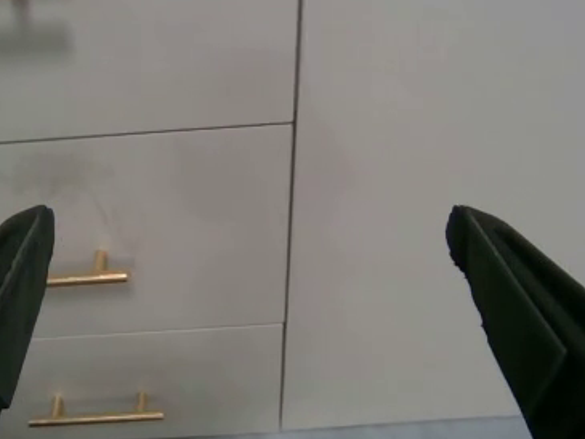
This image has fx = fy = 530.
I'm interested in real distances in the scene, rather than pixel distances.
1. Please compute the straight-line distance between the spot at pixel (455,394) and the spot at pixel (180,92). Round it.
0.55 m
2. Estimate the extra distance from the camera to the spot at pixel (154,382) compared with the spot at pixel (249,96). Round it.
0.23 m
3. The spot at pixel (455,313) to the spot at pixel (455,375), how far? Round it.
0.14 m
4. which one closer to camera, the spot at pixel (180,92) or the spot at pixel (290,436)?
the spot at pixel (180,92)
5. i need the depth for the spot at pixel (455,375)
Round it.
0.65 m
6. Less than 1 m from the camera: is that where the spot at pixel (455,394) is?
yep
